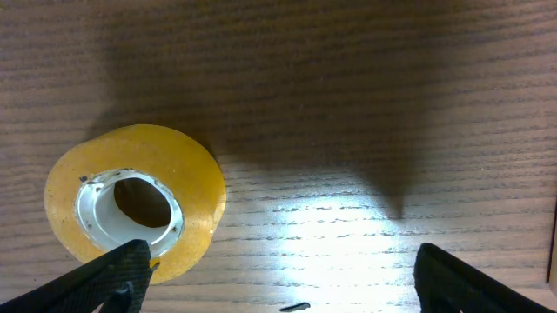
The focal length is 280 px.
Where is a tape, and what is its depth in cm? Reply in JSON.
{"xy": [136, 188], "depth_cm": 10.7}
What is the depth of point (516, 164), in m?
0.099
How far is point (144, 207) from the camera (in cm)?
11.0
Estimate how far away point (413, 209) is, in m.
0.106
